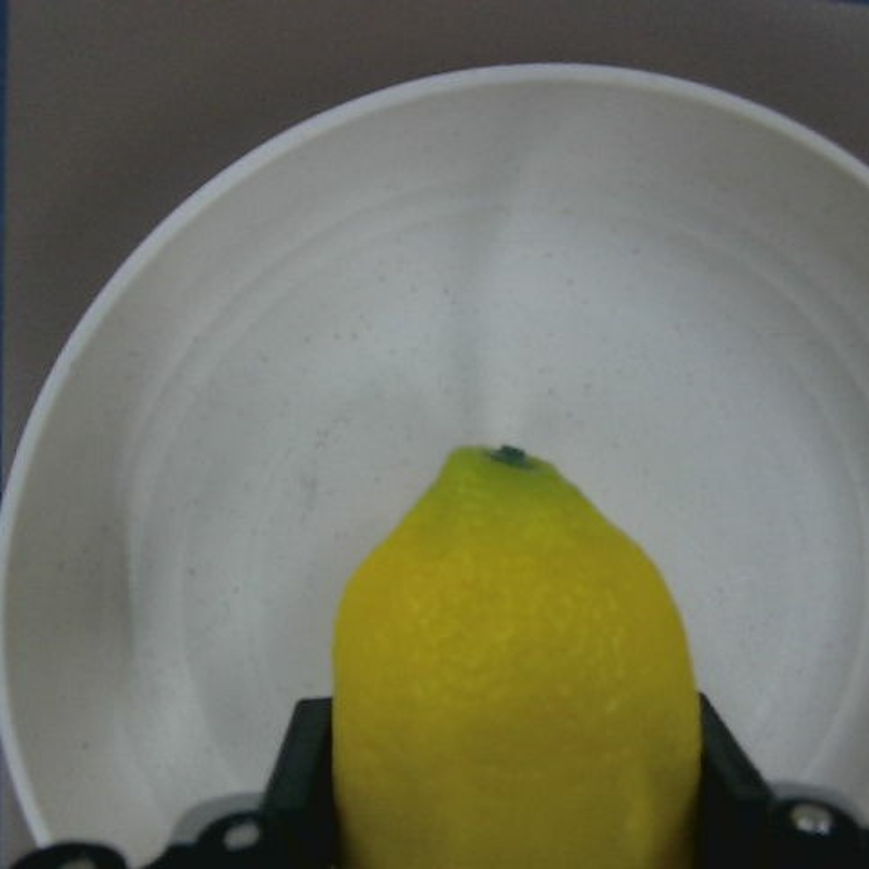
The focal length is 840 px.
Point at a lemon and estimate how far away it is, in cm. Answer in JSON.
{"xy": [515, 697], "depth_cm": 12.4}
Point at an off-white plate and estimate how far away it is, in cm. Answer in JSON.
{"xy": [616, 272], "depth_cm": 16.9}
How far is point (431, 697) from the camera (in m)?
0.126
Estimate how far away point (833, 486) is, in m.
0.176
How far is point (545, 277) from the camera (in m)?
0.169
